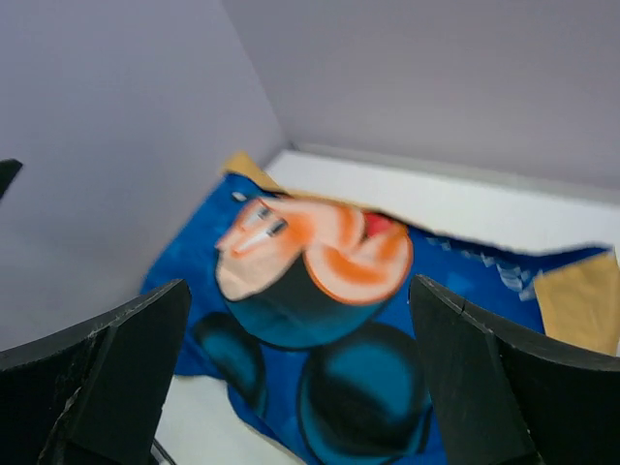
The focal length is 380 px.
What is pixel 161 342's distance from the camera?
4.76 inches

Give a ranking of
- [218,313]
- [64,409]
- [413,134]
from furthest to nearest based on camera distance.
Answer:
[413,134] → [218,313] → [64,409]

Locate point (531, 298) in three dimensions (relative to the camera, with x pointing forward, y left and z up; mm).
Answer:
(420, -243, -70)

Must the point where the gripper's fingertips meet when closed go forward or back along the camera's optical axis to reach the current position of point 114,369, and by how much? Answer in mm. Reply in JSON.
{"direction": "back", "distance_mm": 56}

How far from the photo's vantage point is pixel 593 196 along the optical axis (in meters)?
0.651

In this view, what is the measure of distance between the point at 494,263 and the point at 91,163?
0.742 m

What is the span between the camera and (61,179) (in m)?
0.724

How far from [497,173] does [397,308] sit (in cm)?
45.2

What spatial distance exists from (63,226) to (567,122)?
91.4 cm

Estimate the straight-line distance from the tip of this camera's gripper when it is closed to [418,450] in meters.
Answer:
0.296

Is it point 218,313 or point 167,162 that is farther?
point 167,162

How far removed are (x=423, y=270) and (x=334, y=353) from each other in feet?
0.480

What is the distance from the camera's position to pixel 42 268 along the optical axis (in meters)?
0.736

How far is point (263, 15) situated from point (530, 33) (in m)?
0.531

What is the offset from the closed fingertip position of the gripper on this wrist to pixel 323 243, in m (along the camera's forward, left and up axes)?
(0.384, -0.021, 0.008)

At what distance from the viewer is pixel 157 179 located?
2.824 feet

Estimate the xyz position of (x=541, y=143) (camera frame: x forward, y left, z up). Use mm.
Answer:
(641, -387, 155)

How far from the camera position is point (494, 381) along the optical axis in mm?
81

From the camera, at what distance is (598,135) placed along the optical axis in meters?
0.575

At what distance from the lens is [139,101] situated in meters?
0.792

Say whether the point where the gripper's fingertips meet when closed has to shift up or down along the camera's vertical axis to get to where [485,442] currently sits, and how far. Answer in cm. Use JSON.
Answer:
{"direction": "down", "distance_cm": 2.7}

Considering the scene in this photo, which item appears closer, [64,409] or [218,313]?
[64,409]

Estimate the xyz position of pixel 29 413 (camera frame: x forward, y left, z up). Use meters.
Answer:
(0.066, 0.049, -0.031)

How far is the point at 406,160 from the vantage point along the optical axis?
0.869 m

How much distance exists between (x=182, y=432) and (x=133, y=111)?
0.621 meters

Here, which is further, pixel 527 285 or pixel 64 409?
pixel 527 285

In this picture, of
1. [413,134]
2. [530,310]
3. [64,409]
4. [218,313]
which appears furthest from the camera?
[413,134]
